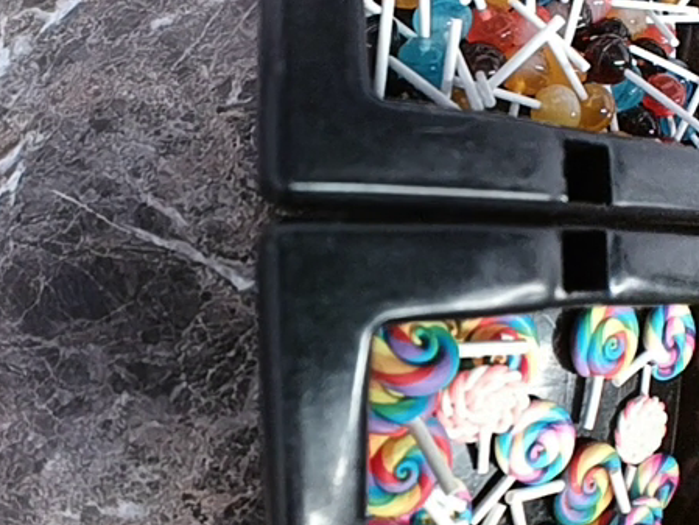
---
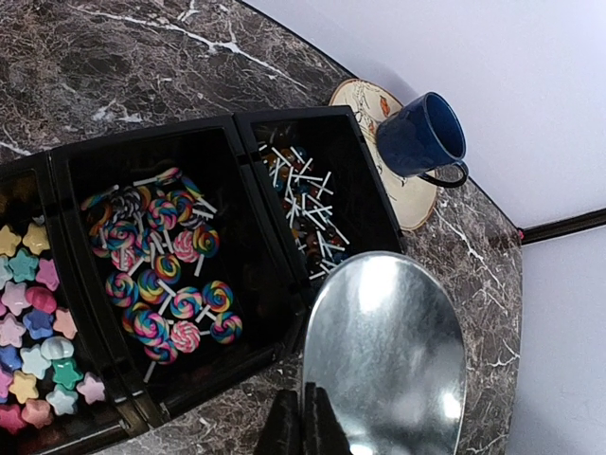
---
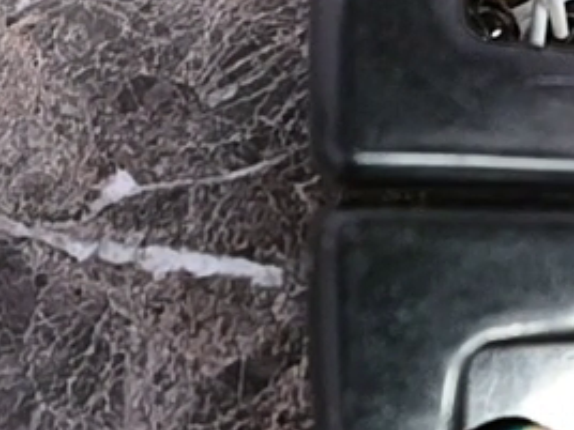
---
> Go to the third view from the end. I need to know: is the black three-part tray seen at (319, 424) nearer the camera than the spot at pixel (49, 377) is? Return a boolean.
True
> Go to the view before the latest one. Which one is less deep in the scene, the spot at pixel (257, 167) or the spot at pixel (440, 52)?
The spot at pixel (257, 167) is nearer.
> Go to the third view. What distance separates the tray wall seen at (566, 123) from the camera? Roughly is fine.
It's roughly 5 centimeters from the lens.
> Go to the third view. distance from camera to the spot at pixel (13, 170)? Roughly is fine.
Maybe 16 centimeters.
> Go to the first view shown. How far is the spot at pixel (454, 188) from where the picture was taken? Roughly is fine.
The depth is 5 centimeters.
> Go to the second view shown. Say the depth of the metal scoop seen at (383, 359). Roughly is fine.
Maybe 12 centimeters.
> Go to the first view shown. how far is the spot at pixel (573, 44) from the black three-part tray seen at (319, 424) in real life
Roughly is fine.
Around 14 centimeters.
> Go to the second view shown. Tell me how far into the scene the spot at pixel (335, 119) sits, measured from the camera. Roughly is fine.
27 centimeters, roughly.
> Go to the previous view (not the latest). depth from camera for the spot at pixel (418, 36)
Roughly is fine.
That's 36 centimeters.
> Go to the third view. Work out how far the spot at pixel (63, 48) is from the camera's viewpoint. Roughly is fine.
It's 17 centimeters away.
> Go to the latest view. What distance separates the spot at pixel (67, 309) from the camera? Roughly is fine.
It's 16 centimeters away.
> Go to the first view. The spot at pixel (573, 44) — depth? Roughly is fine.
About 14 centimeters from the camera.
